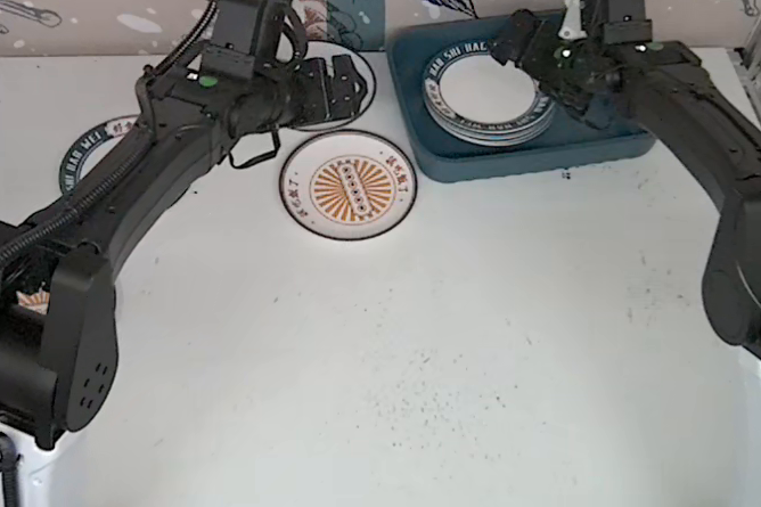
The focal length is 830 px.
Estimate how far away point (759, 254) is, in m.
0.587
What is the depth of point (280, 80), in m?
0.805
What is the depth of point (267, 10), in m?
0.740
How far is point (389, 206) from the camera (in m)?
1.054
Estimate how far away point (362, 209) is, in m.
1.052
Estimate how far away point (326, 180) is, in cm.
108.8
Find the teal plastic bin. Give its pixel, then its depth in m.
(569, 141), 1.079 m
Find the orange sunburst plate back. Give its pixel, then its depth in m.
(338, 185), 1.079 m
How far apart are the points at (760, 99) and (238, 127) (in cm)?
89.9
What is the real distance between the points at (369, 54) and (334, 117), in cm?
41.5
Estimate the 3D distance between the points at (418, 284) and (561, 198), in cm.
23.8
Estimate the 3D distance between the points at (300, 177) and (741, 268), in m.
0.594
